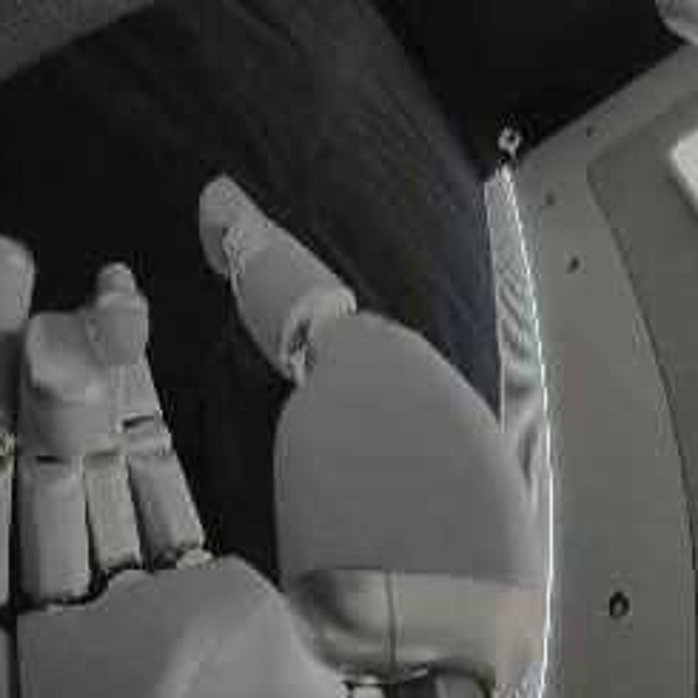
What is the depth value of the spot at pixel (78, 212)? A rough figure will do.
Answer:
54 cm
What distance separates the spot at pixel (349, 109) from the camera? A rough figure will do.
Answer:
140 cm
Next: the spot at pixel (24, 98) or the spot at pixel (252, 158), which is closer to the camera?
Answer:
The spot at pixel (24, 98)
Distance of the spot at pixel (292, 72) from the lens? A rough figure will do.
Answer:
116 cm
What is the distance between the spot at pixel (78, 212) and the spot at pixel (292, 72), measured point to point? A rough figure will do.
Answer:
88 cm
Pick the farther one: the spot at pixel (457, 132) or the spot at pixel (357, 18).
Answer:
The spot at pixel (457, 132)
